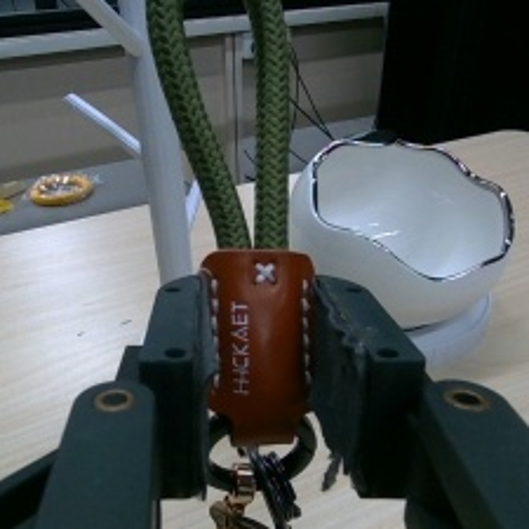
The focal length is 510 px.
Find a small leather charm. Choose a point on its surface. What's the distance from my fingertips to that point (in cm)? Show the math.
Where the fingertips would meet: pixel (262, 316), depth ~ 11.4 cm
Small leather charm: pixel (262, 278), depth ~ 9.1 cm
Ahead = object depth - fingertip depth = 9.1 - 11.4 = -2.3 cm
Right of the fingertips ~ -0.2 cm
Down from the fingertips ~ -0.8 cm
Distance = sqrt(ahead**2 + right**2 + down**2) = sqrt((-2.3)**2 + (-0.2)**2 + (-0.8)**2) = 2.4 cm
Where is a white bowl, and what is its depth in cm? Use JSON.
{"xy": [400, 219], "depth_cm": 36.8}
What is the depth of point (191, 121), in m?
0.096
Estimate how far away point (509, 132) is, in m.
0.745
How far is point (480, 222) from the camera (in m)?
0.326
